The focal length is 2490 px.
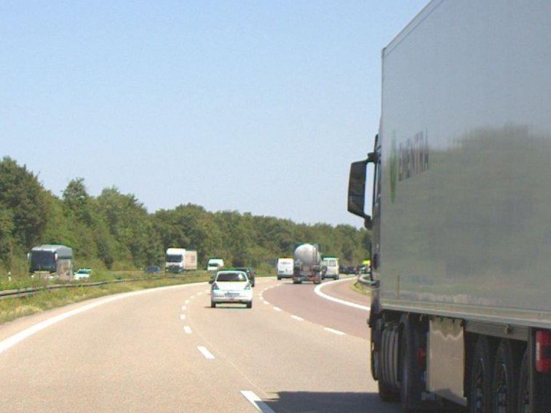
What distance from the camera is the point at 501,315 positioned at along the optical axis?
63.3ft

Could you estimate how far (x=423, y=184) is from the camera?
25538 mm

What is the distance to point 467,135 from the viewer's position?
2189cm

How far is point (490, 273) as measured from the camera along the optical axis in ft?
66.1

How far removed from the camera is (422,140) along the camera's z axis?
1020 inches

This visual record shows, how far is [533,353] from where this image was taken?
18.7 metres

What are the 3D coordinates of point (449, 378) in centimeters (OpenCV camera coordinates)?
(164, 161, 2366)

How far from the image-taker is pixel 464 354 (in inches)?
924

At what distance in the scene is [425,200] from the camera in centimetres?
2544

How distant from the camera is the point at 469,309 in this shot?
21556 millimetres
